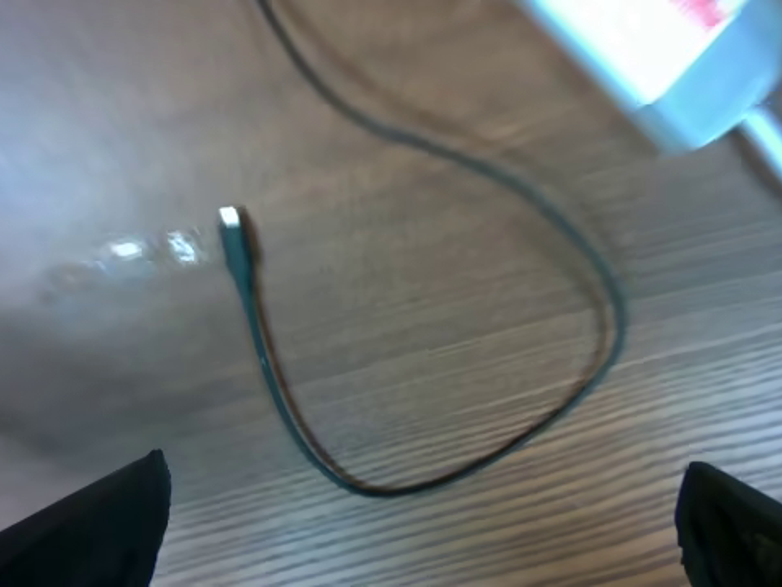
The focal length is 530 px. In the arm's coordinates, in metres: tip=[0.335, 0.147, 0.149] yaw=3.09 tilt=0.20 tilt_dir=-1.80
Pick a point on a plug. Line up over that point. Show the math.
Plug: at (233, 230)
Spot straight below the gripper: (412, 286)
Offset right in the picture ≈ -0.081 m
Offset up in the picture ≈ 0.026 m
Picture right, in the arm's axes = (cos(yaw), sin(yaw)) = (cos(3.09), sin(3.09)) = (-0.999, 0.052)
Picture up, in the arm's axes = (-sin(yaw), cos(yaw)) = (-0.052, -0.999)
Move = offset right · picture right + offset up · picture up = -0.081 · (-0.999, 0.052) + 0.026 · (-0.052, -0.999) = (0.080, -0.030) m
Goal = tip + move = (0.335, 0.147) + (0.080, -0.030) = (0.415, 0.117) m
Distance to move = √(0.080² + (-0.030)²) = 0.085 m
Already lined up (within 0.02 m)? 0.085 ≥ 0.02, so no
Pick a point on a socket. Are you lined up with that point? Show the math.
Socket: at (665, 46)
Spot straight below the gripper: (412, 286)
Offset right in the picture ≈ 0.098 m
Offset up in the picture ≈ 0.101 m
Picture right, in the arm's axes = (cos(yaw), sin(yaw)) = (cos(3.09), sin(3.09)) = (-0.999, 0.052)
Picture up, in the arm's axes = (-sin(yaw), cos(yaw)) = (-0.052, -0.999)
Move = offset right · picture right + offset up · picture up = 0.098 · (-0.999, 0.052) + 0.101 · (-0.052, -0.999) = (-0.103, -0.096) m
Goal = tip + move = (0.335, 0.147) + (-0.103, -0.096) = (0.232, 0.051) m
Distance to move = √((-0.103)² + (-0.096)²) = 0.141 m
Lined up (within 0.02 m)? 0.141 ≥ 0.02, so no
